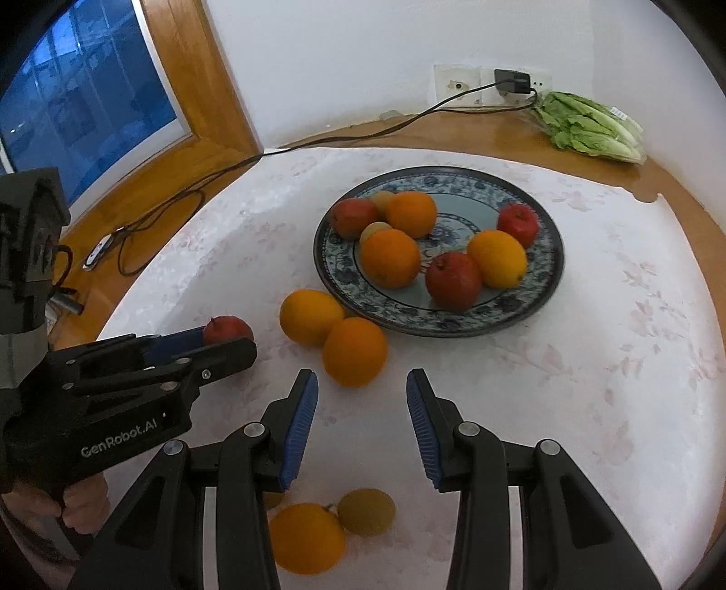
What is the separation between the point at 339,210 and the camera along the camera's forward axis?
188 mm

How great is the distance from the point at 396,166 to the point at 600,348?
0.873 ft

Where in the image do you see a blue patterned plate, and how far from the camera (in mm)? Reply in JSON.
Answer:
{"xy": [540, 300], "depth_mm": 132}

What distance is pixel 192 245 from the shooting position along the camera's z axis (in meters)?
0.270

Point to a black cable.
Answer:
(318, 141)

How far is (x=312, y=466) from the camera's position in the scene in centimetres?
12.2

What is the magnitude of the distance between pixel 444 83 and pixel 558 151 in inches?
9.21

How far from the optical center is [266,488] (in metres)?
0.064

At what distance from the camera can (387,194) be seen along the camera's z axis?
0.201m

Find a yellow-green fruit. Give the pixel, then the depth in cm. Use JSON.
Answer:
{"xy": [366, 512], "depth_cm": 9.0}

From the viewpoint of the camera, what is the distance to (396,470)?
0.115m

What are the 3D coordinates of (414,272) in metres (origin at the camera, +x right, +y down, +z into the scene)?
(0.029, -0.018, 0.155)

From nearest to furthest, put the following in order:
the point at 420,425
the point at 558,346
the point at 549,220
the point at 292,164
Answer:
the point at 420,425 → the point at 558,346 → the point at 549,220 → the point at 292,164

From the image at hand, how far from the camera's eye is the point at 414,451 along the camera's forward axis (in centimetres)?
11.9

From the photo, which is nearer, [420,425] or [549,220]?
[420,425]

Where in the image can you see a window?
(68, 100)

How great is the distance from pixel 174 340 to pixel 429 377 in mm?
150

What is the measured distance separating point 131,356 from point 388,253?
167 millimetres

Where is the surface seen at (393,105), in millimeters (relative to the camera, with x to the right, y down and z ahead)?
(54, -349, 397)

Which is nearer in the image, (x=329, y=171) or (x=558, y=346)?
(x=558, y=346)

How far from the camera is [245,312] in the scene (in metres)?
0.192

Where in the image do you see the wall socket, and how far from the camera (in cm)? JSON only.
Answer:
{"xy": [456, 84], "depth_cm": 36.1}
